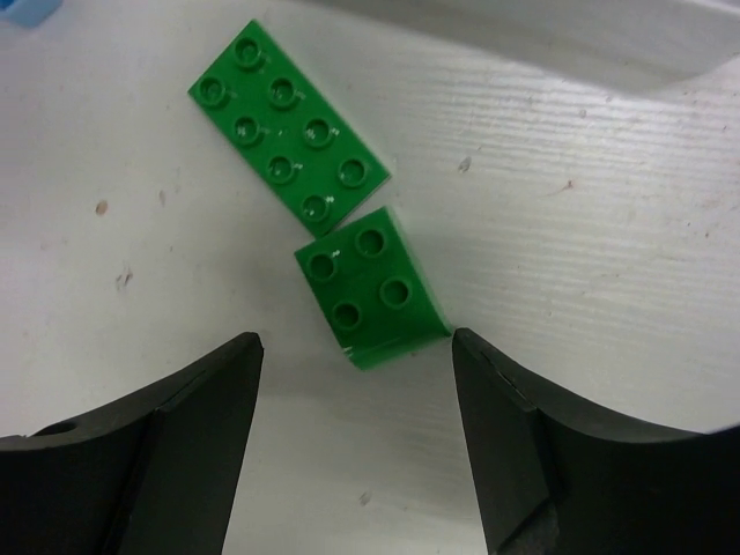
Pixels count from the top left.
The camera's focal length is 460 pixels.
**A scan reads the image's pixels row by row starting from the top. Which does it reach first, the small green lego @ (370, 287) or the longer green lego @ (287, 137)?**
the longer green lego

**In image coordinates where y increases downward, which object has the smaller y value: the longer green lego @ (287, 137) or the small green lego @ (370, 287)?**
the longer green lego

